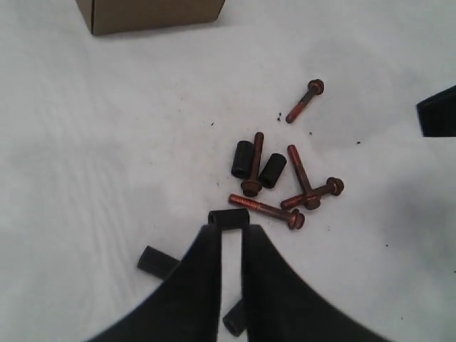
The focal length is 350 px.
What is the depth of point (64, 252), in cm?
26.0
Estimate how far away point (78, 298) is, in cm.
25.1
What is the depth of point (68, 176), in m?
0.285
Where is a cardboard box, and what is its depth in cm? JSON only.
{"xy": [149, 13], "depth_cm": 36.1}
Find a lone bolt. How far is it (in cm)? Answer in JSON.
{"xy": [304, 101], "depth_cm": 40.2}
